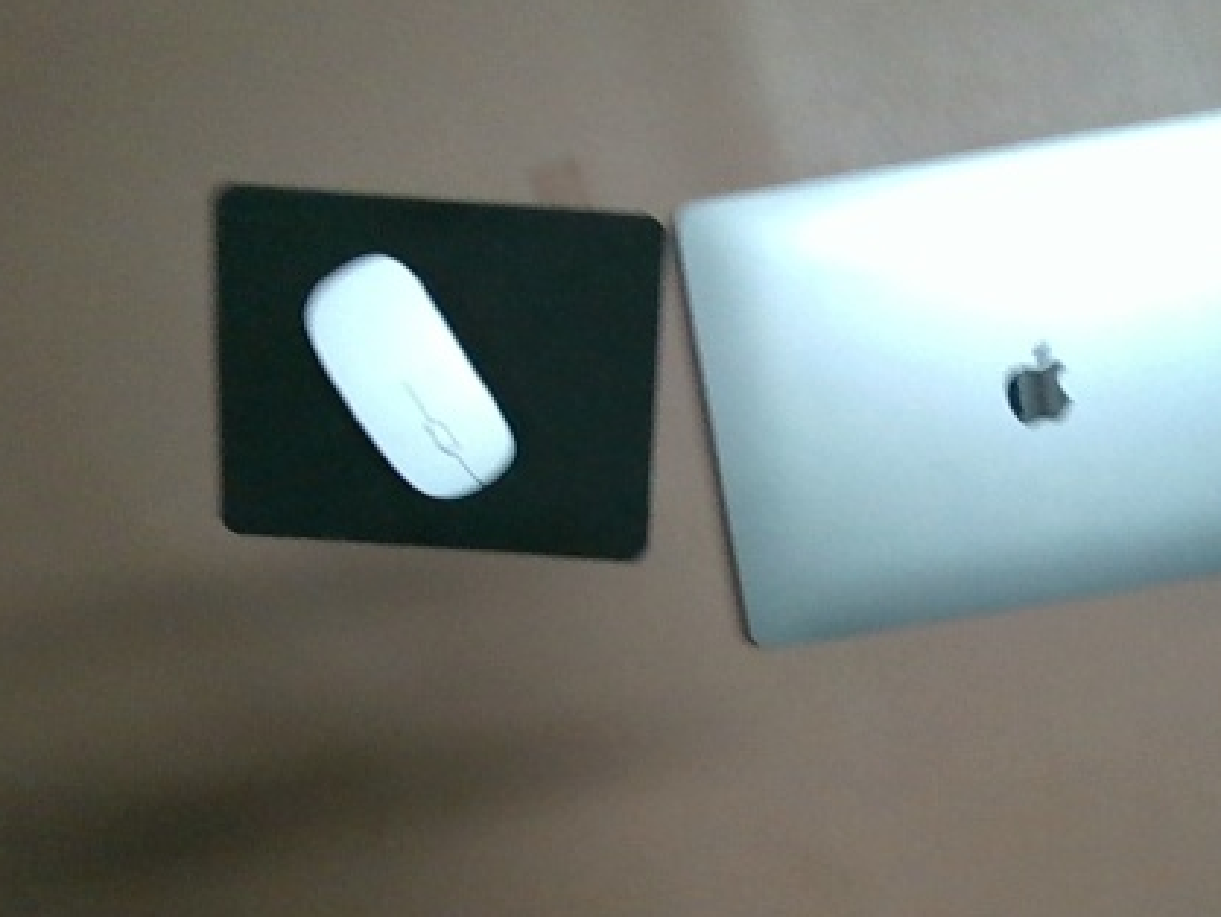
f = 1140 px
Comparing the laptop and the mouse, the physically smaller object is the mouse.
The mouse, when compared with the laptop in the photo, sits on the left.
